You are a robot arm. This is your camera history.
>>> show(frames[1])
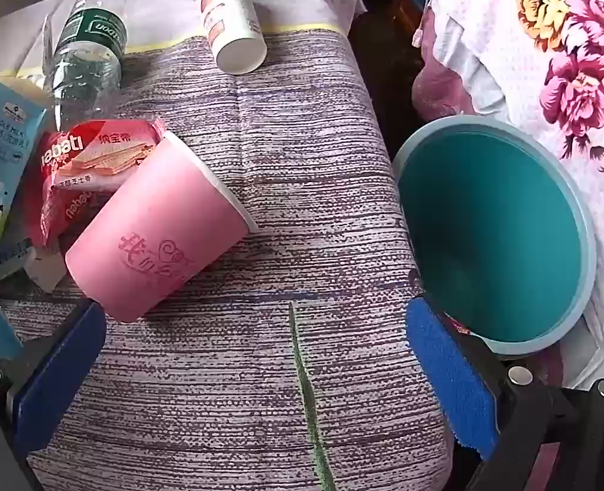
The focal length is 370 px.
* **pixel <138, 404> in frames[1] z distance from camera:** 175mm
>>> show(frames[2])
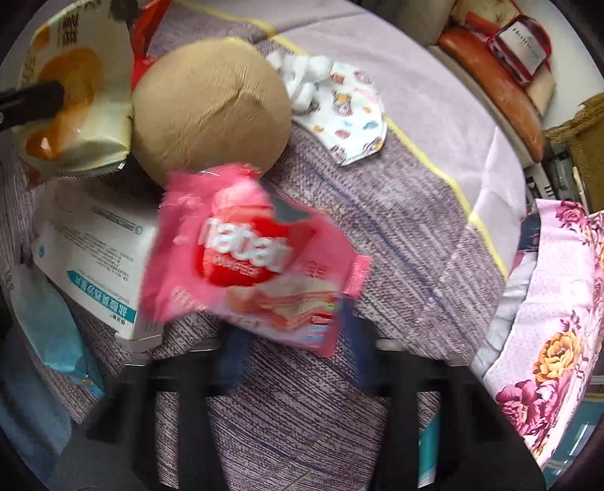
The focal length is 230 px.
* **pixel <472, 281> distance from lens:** 159mm
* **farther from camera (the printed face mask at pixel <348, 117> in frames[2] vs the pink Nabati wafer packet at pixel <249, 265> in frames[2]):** the printed face mask
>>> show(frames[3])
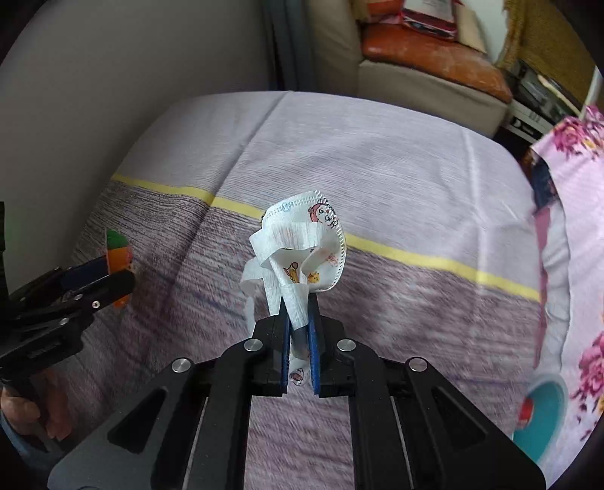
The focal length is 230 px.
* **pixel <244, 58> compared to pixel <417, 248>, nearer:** pixel <417, 248>
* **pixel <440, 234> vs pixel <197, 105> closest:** pixel <440, 234>
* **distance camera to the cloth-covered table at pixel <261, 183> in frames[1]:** 231mm
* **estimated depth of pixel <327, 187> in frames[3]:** 204mm
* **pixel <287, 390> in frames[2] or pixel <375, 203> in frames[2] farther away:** pixel <375, 203> in frames[2]
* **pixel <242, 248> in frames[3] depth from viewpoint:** 189mm
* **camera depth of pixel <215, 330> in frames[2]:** 121mm
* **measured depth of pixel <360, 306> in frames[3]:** 159mm
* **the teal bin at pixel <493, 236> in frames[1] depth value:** 432mm
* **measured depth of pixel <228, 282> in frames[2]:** 78mm
